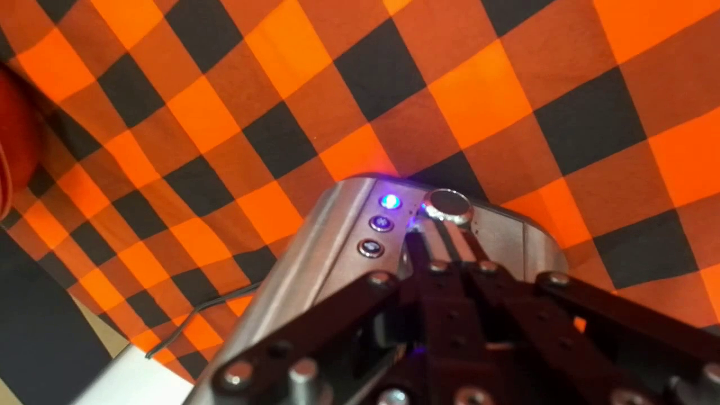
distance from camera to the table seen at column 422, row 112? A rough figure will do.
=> About 228mm from the camera.
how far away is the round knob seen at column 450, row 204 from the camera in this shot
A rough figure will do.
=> Close to 203mm.
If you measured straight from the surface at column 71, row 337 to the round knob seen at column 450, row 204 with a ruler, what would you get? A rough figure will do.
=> Estimated: 809mm.
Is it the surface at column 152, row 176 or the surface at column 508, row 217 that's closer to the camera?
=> The surface at column 508, row 217.
